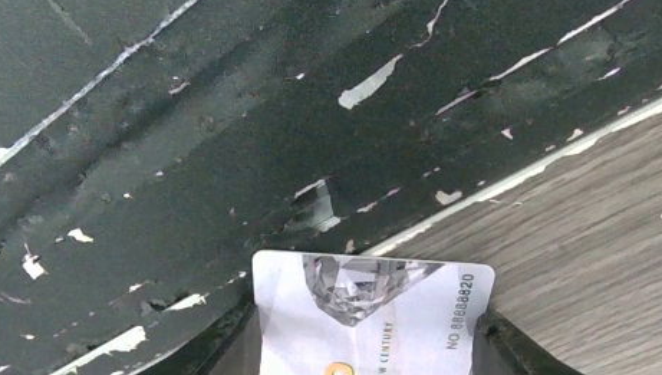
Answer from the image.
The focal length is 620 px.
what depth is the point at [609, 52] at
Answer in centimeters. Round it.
Maybe 11 cm.

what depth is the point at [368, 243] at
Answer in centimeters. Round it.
Maybe 13 cm.

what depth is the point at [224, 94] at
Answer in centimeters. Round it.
Maybe 12 cm.

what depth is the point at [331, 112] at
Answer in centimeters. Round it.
Maybe 12 cm.

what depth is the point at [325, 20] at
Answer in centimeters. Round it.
Maybe 11 cm.

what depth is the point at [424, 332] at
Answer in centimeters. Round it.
Maybe 15 cm.

